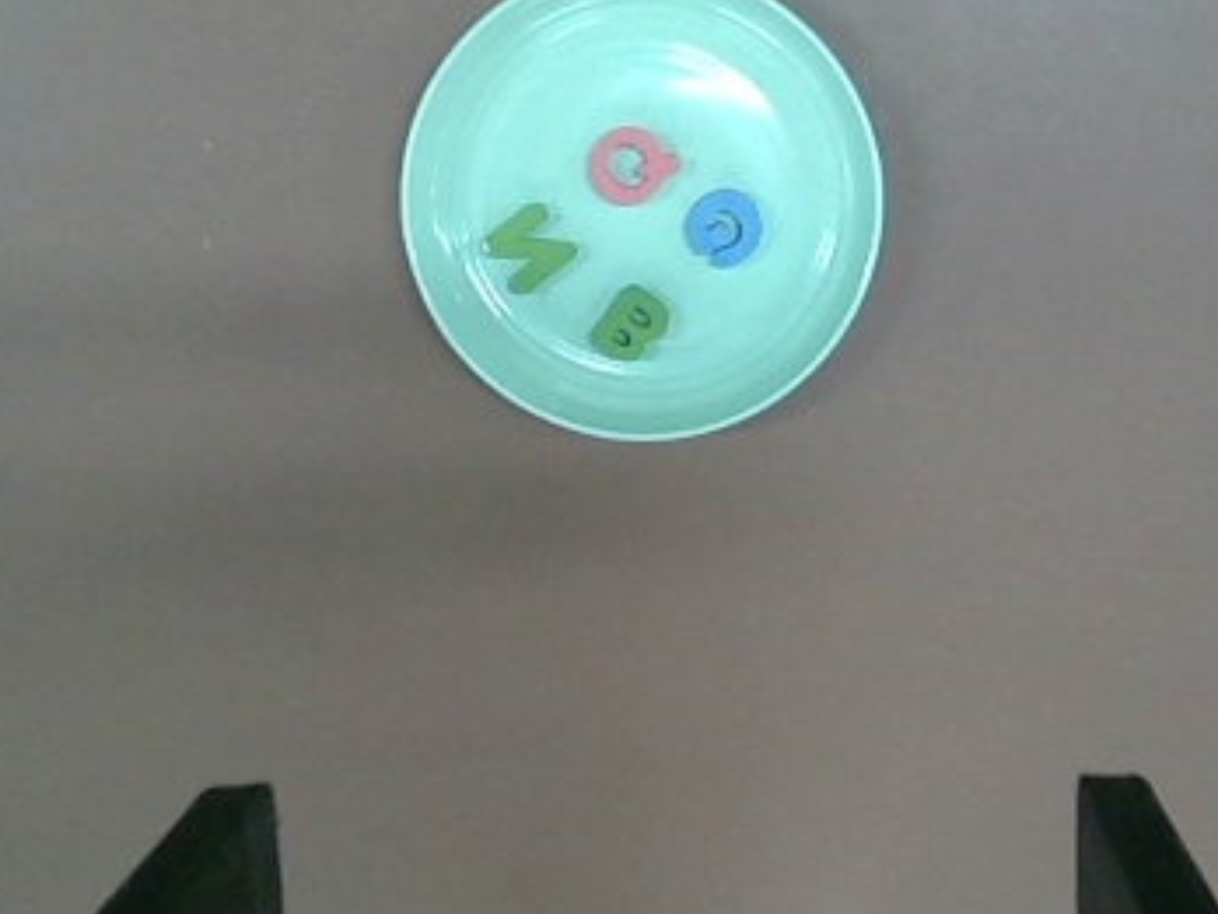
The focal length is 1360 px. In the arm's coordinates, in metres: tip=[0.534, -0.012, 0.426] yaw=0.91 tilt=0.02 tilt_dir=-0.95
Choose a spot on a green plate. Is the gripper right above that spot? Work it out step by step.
Green plate: at (638, 166)
Spot straight below the gripper: (739, 311)
Offset right in the picture: about -0.043 m
Offset up in the picture: about 0.063 m
Picture right, in the arm's axes = (cos(yaw), sin(yaw)) = (cos(0.91), sin(0.91)) = (0.614, 0.790)
Picture up, in the arm's axes = (-sin(yaw), cos(yaw)) = (-0.790, 0.614)
Move = offset right * picture right + offset up * picture up = -0.043 * (0.614, 0.790) + 0.063 * (-0.790, 0.614) = (-0.076, 0.005) m
New position = tip + move = (0.534, -0.012) + (-0.076, 0.005) = (0.458, -0.007) m
Distance to move = sqrt((-0.076)^2 + 0.005^2) = 0.076 m
Lined up (within 0.02 m)? 0.076 >= 0.02, so no
